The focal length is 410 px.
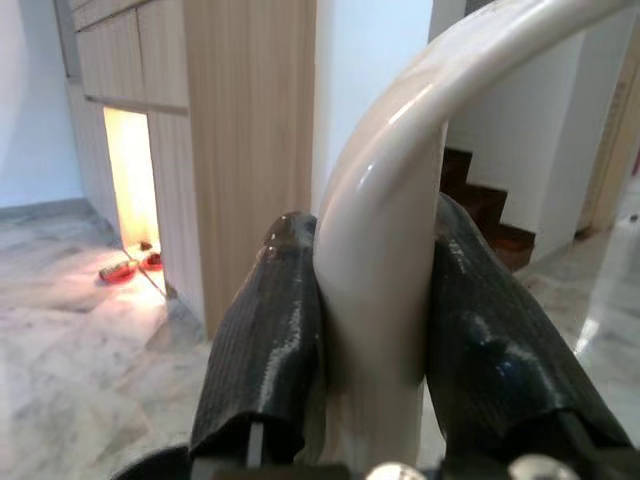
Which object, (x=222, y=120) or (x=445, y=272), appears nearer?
(x=445, y=272)

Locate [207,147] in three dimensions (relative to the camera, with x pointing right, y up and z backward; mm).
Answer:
(-314, 240, -1122)

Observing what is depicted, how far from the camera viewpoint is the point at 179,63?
3.470 feet

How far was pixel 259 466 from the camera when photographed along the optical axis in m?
0.068

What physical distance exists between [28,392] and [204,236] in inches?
24.34

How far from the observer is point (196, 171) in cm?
112.2

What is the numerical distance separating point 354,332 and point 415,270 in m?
0.015

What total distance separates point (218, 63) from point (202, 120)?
0.507ft

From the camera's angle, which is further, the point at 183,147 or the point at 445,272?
the point at 183,147

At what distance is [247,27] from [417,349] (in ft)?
3.904

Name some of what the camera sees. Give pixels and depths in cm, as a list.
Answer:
- dustpan handle (400,229): 5.8 cm

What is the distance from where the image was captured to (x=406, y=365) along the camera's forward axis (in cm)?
7.3

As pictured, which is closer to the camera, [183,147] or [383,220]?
[383,220]

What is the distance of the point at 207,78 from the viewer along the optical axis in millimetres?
1065

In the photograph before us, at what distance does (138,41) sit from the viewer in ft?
4.156

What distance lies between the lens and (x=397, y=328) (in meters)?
0.068

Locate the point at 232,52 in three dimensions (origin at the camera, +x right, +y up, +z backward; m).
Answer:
(-0.237, 0.487, -1.085)

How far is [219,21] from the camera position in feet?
3.408
